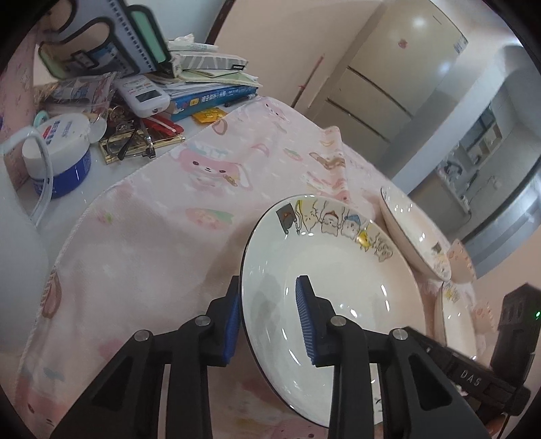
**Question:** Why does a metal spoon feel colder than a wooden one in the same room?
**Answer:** Metal conducts heat away from your hand faster than wood does.

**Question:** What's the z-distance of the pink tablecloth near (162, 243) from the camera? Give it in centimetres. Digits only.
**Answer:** 13.1

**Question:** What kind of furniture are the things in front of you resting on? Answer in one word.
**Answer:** Table

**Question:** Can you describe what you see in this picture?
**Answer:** A white oval plate with small cartoon figures on its rim sits near black gripper fingers on a pink patterned cloth, with other plates to the right and assorted household clutter at the upper left.

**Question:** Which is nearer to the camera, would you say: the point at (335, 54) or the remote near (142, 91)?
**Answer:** remote near (142, 91)

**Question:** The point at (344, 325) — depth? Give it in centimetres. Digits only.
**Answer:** 7.5

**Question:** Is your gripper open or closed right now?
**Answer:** My gripper is open, with its black fingers spread apart.

